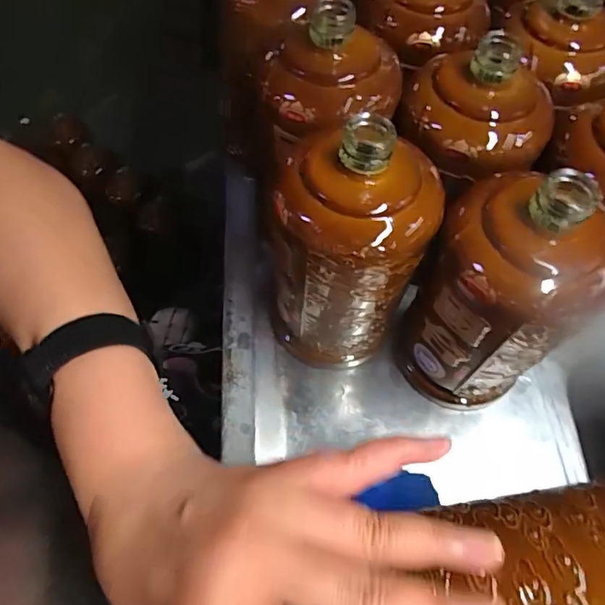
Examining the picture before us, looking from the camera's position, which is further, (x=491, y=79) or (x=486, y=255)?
(x=491, y=79)

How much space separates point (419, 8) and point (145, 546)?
1.195ft

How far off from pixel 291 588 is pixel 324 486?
4.0 cm

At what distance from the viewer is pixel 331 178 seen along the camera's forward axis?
25.8 centimetres

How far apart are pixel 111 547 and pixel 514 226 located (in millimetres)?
232

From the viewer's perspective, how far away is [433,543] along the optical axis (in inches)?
7.45

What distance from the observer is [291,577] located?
17.3 cm

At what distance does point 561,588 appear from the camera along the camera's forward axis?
0.604 feet

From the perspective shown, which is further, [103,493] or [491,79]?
[491,79]

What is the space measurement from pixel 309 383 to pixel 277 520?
18.6 centimetres

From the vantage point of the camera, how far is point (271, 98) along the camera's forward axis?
1.045 ft

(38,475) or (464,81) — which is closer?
(38,475)

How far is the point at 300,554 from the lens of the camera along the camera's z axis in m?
0.18

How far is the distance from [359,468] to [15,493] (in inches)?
6.70

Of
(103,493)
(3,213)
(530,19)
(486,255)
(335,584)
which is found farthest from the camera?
(530,19)

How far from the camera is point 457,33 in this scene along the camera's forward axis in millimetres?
357

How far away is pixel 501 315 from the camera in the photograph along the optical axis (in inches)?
9.89

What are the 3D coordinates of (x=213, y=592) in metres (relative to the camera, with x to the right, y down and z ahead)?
(-0.029, 0.094, 0.165)

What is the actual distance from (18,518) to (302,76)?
0.920ft

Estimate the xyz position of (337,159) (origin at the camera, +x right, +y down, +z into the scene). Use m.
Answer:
(0.018, -0.073, 0.257)

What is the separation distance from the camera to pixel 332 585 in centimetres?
17.4

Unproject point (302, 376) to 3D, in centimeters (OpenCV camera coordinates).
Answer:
(0.0, 5.5, 37.2)

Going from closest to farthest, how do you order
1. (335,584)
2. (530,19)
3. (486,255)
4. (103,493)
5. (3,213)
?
(335,584)
(103,493)
(486,255)
(3,213)
(530,19)
